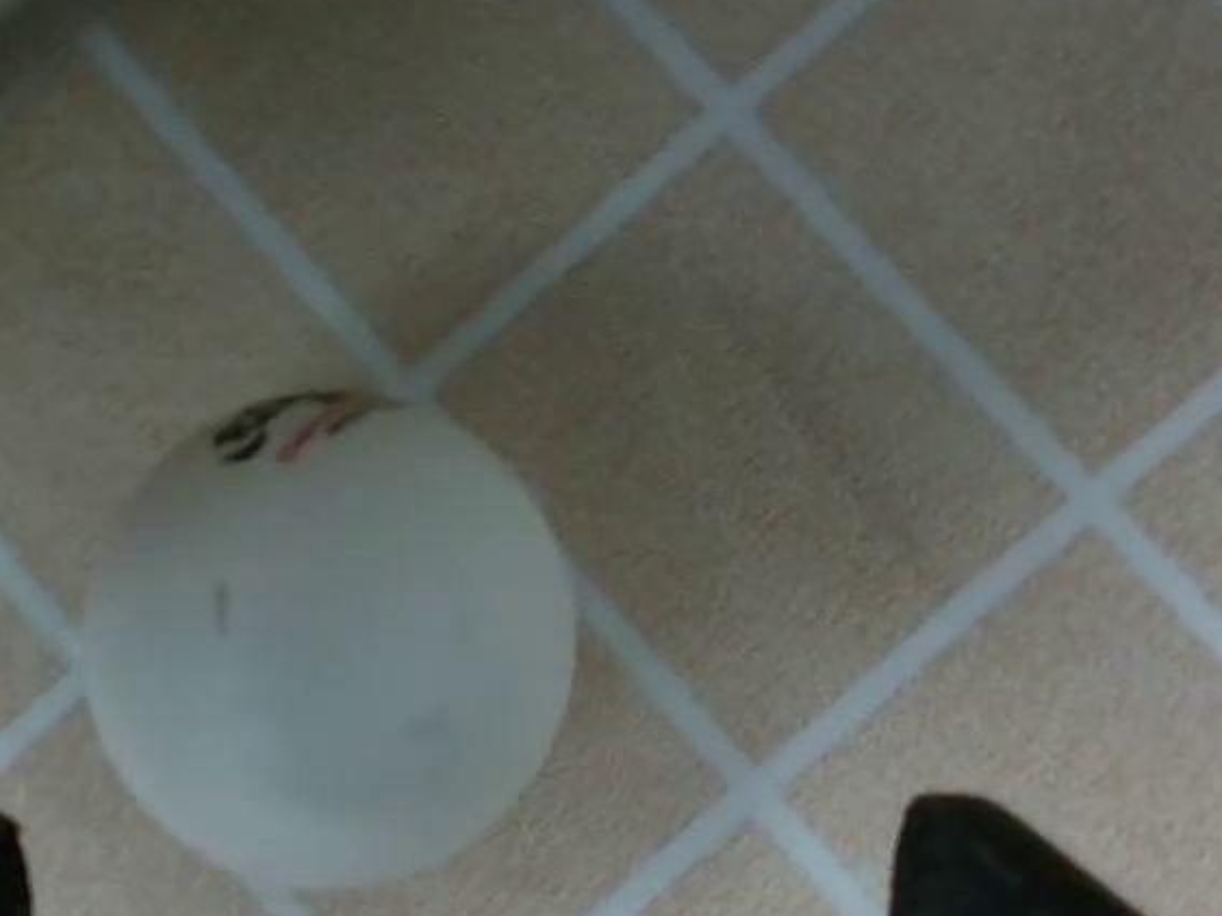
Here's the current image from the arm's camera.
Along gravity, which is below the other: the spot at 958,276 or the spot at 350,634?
The spot at 958,276.
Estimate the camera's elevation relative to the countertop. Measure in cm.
18.3 cm.
